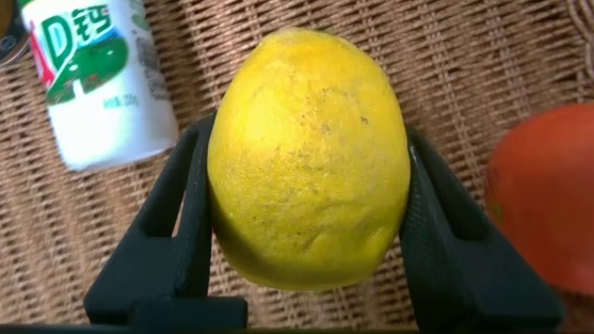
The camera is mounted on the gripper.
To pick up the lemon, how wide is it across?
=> About 5.6cm.
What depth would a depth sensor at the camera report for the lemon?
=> About 8.5cm.
